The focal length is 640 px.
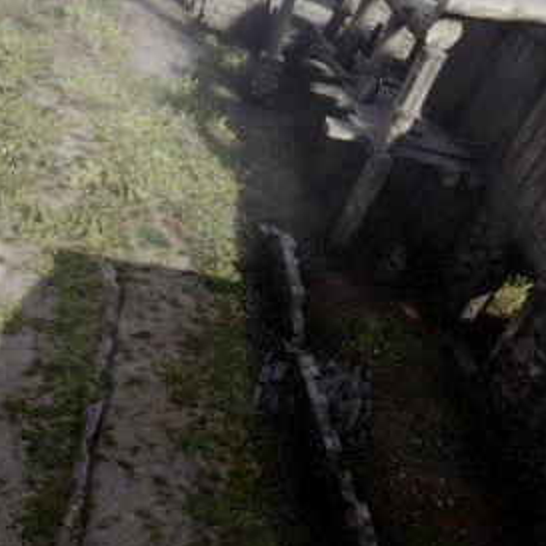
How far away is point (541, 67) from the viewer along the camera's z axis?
37.9 ft

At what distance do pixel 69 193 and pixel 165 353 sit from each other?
4.07m

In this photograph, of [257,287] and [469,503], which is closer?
[469,503]

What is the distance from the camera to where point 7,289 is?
30.7ft

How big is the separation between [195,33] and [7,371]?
14.2 meters

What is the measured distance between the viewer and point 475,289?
11.5 m

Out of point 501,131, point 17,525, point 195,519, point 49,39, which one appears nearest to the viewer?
point 17,525

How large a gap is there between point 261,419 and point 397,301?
4.68 meters

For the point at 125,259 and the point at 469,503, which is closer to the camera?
the point at 469,503

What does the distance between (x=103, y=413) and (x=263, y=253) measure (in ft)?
17.0

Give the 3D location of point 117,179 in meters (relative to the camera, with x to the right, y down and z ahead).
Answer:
(-2.85, -1.62, 12.40)

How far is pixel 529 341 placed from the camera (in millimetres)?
9787

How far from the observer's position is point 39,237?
1028 centimetres

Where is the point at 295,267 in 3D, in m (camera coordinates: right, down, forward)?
(0.39, -0.03, 10.88)

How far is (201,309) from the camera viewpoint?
10.3 m

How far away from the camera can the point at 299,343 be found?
989 cm

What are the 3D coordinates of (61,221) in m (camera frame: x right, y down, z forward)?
(-3.43, -0.75, 10.89)

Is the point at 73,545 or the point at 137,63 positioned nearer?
the point at 73,545

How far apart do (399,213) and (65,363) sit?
9.28 metres

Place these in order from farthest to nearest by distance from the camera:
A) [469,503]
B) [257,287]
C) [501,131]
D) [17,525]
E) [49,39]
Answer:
[49,39], [501,131], [257,287], [469,503], [17,525]

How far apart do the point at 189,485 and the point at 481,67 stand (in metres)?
10.4

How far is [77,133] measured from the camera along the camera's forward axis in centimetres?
1350

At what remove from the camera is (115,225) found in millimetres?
11482
